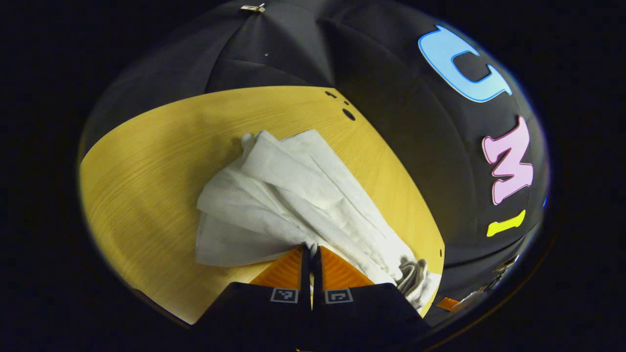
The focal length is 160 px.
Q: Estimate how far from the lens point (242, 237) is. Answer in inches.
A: Looks like 4.5in.
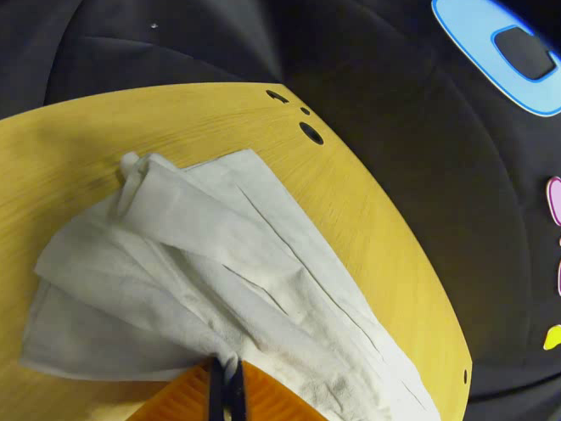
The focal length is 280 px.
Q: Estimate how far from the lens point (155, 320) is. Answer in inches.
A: Looks like 4.3in.
